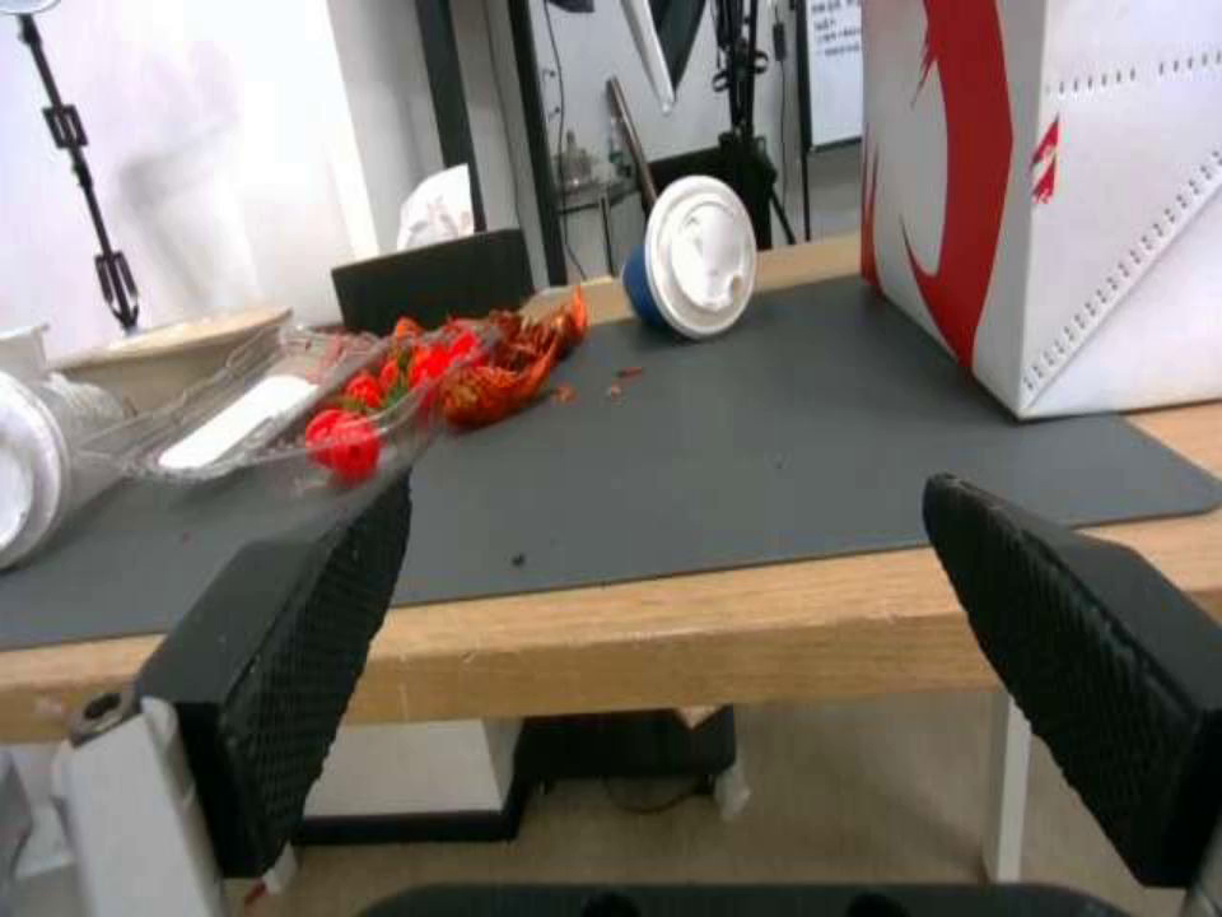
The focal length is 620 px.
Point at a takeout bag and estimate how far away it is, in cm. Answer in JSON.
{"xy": [1041, 144], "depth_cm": 22.2}
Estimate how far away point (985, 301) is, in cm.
26.6
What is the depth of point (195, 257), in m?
0.911
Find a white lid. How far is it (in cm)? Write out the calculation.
Pixel: (698, 233)
Endpoints: (647, 261), (755, 251)
Apparent size = sqrt((755 - 647)**2 + (261 - 251)**2) = 108 px
Actual size ~ 8.4 cm
Distance from the camera = focal length * actual size / apparent size = 620 * 8.4 / 108 = 48.2 cm
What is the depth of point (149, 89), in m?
0.852
